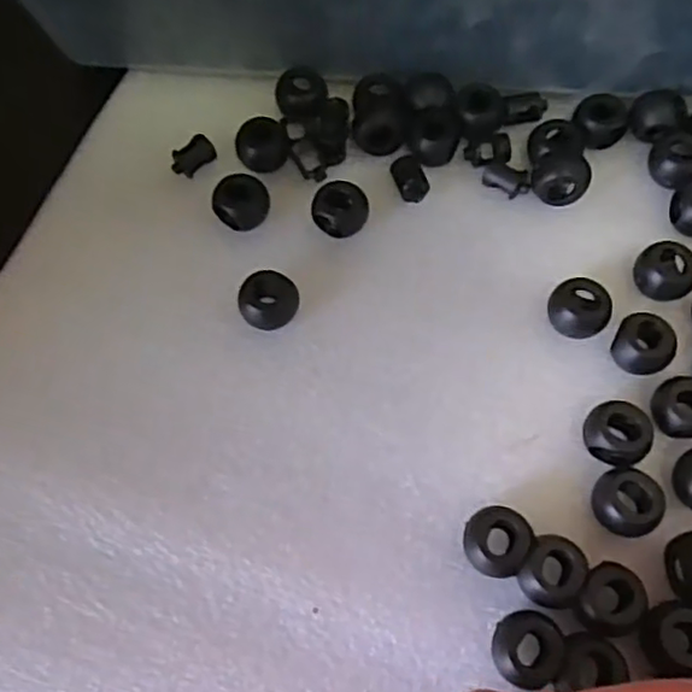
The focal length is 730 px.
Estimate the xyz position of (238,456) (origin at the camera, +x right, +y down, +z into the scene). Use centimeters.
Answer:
(-3.4, 3.4, 22.6)

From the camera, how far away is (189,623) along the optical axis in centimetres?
20.5

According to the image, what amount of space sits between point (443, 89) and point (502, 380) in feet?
0.365

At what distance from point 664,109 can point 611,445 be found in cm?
12.7

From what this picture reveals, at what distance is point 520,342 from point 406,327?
0.122ft

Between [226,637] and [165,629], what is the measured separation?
17 mm

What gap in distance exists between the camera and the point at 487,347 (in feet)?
0.779

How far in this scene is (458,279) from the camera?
248mm

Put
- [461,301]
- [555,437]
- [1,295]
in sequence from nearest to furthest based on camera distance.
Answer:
1. [555,437]
2. [461,301]
3. [1,295]

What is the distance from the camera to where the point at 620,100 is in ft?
0.864

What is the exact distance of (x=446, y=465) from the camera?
219mm

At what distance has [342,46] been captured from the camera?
264mm

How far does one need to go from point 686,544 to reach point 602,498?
2.4 cm

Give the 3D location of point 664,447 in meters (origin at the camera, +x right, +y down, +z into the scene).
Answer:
(0.095, 0.030, 0.217)

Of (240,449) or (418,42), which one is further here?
(418,42)

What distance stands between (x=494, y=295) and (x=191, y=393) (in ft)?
0.349

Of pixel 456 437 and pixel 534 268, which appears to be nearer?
pixel 456 437

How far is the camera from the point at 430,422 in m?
0.226

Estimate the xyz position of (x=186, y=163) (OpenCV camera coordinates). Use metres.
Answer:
(-0.060, -0.068, 0.272)

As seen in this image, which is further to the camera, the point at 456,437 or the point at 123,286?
the point at 123,286

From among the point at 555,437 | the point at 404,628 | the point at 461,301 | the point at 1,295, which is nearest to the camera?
the point at 404,628

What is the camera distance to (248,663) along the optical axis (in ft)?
0.653

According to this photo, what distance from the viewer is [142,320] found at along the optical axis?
0.253m
